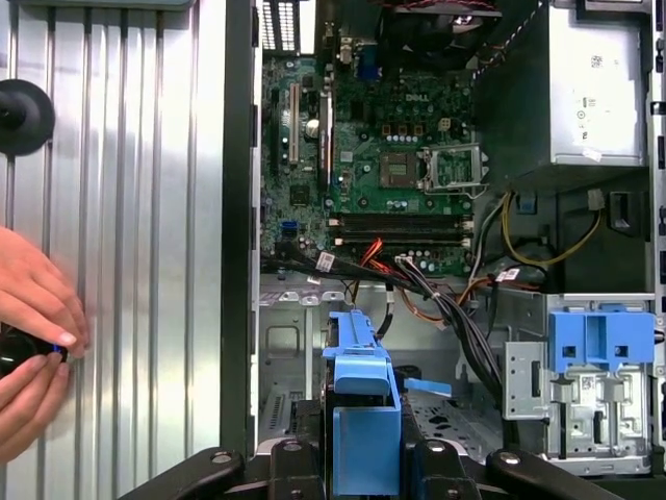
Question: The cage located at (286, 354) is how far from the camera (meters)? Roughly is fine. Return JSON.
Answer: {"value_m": 0.46}

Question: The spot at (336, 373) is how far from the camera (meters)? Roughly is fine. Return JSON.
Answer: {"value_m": 0.13}

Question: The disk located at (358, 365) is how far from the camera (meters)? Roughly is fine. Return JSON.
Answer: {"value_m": 0.13}

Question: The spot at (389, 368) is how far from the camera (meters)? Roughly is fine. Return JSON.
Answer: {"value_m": 0.14}

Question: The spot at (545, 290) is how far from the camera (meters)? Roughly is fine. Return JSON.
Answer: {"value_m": 0.46}

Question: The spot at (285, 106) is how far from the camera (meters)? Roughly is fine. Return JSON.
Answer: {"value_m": 0.45}

